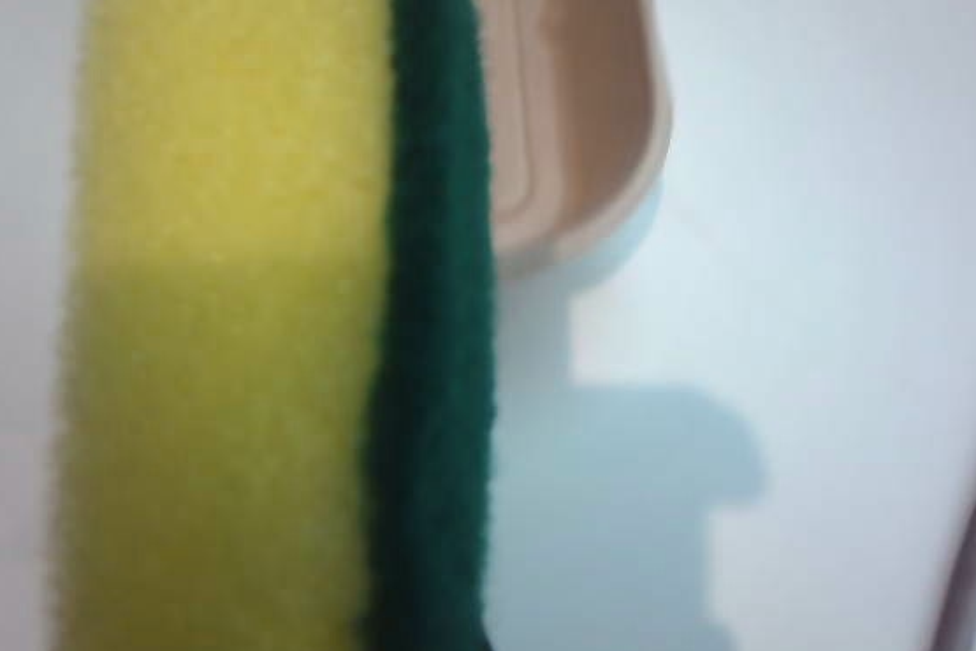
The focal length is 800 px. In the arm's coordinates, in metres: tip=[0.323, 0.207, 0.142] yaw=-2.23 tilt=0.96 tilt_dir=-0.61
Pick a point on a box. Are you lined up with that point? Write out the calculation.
Box: pixel (584, 78)
Going straight down, the gripper lands at: (478, 577)
Offset right in the picture: about 0.029 m
Offset up in the picture: about 0.135 m
Picture right, in the arm's axes = (cos(yaw), sin(yaw)) = (cos(-2.23), sin(-2.23)) = (-0.612, -0.790)
Picture up, in the arm's axes = (-sin(yaw), cos(yaw)) = (0.790, -0.612)
Move = offset right * picture right + offset up * picture up = 0.029 * (-0.612, -0.790) + 0.135 * (0.790, -0.612) = (0.089, -0.106) m
Target = tip + move = (0.323, 0.207) + (0.089, -0.106) = (0.412, 0.101) m
Distance to move = sqrt(0.089^2 + (-0.106)^2) = 0.138 m
Lined up (within 0.02 m)? 0.138 >= 0.02, so no
